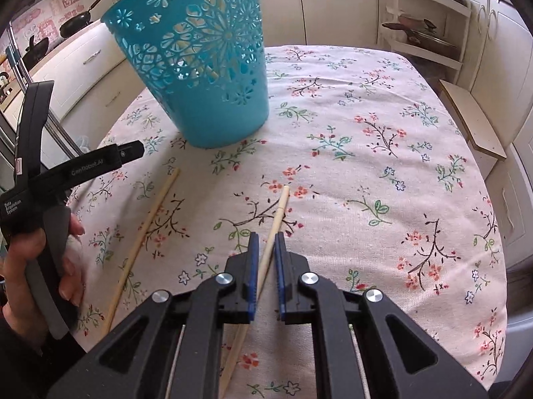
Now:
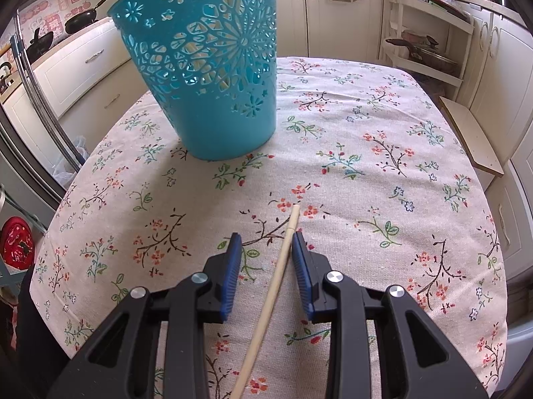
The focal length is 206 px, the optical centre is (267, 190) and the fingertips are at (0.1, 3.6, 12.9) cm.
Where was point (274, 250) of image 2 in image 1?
[265, 229]
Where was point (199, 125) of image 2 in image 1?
[193, 115]
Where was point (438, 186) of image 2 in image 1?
[431, 166]
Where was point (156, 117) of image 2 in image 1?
[156, 110]
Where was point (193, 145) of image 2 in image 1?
[190, 135]
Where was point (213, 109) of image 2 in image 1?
[205, 100]
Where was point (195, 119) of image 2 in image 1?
[189, 110]
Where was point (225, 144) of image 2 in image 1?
[219, 132]
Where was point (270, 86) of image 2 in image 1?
[258, 75]
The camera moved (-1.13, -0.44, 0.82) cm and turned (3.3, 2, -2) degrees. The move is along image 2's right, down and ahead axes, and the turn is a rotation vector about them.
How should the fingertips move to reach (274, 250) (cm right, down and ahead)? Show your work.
In image 1: (265, 229)
Lens distortion: small
Corrected for the turn = (265, 229) rotated by (-3.3, -2, 2) degrees = (256, 241)
Parallax in x = 256 - 274 = -18 px
Pixels from centre = 256 - 267 = -11 px
Depth = (focal length · move right - pixels from centre · move ahead) / parallax = (206 · (-1.13) - (-11) · 0.82) / (-18) = (-232.78 - (-9.02)) / (-18) = -223.76 / (-18) = 12.4 cm
Right of the camera ≈ 0.5 cm
Down from the camera ≈ 3.8 cm
Offset = (right, down, depth) - fingertips = (0.5, 3.8, 12.4) - (0.1, 3.6, 12.9) = (0.4, 0.2, -0.5) cm
Would closing now pinch that exact spot? yes
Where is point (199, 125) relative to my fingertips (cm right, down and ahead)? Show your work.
In image 1: (193, 115)
Lens distortion: too large to triangulate
Depth ≈ 14.8 cm
Right of the camera ≈ -5.3 cm
Down from the camera ≈ -5.1 cm
Offset = (right, down, depth) - fingertips = (-5.3, -5.1, 14.8) - (0.1, 3.6, 12.9) = (-5.4, -8.7, 1.9) cm
Would closing now pinch that exact spot? no
